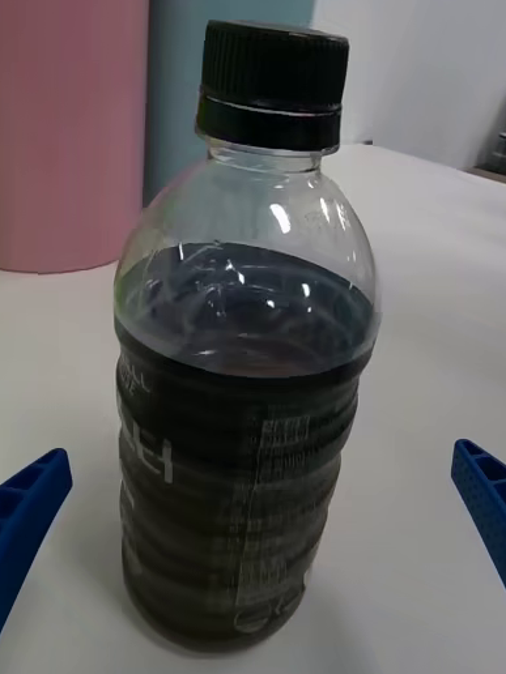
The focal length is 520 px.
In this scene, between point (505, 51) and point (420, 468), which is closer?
point (420, 468)

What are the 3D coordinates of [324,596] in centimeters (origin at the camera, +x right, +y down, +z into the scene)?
(2.7, 9.7, 19.5)

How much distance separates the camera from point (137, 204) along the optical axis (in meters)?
0.42

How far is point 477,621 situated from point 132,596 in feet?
0.42

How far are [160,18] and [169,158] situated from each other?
0.348 ft

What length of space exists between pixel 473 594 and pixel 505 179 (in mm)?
1533

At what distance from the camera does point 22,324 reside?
0.33 m

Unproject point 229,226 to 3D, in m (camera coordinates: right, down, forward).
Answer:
(-0.005, -0.024, 0.111)

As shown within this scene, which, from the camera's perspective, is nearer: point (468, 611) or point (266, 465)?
point (266, 465)

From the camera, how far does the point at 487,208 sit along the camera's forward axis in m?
0.67

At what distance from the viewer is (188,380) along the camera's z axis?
11.3 cm

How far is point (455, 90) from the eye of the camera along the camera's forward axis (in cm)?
112.3

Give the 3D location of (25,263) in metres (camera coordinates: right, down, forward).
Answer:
(-0.166, -0.054, 0.376)

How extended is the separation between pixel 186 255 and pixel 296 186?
28mm

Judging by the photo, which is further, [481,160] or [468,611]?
[481,160]

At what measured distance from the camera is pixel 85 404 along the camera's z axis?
269 mm

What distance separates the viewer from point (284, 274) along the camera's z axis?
4.31 inches

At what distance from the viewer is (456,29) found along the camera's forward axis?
998mm

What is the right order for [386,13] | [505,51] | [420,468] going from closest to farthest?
[420,468]
[386,13]
[505,51]

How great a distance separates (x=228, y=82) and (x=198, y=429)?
0.243ft

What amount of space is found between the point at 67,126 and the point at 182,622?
300 millimetres

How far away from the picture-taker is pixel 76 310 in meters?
0.35

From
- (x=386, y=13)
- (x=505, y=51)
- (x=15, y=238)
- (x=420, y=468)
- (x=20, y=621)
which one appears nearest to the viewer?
(x=20, y=621)
